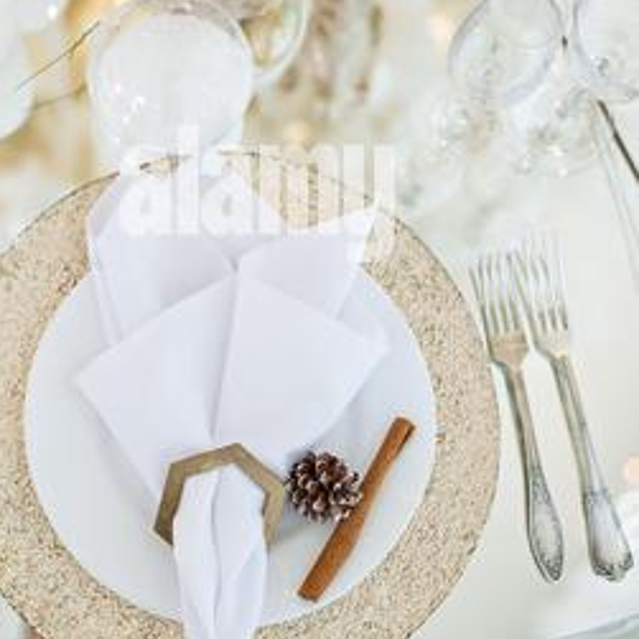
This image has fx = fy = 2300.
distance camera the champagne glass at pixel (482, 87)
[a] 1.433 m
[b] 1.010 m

a

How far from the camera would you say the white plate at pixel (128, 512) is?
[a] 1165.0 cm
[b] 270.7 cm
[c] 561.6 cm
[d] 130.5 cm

d

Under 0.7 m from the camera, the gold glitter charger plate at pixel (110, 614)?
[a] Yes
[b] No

b

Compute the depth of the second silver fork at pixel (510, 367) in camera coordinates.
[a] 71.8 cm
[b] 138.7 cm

b

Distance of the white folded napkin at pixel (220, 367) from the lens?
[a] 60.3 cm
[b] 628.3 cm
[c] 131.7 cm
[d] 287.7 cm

c

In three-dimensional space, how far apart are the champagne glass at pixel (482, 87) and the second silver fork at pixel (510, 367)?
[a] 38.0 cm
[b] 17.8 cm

b

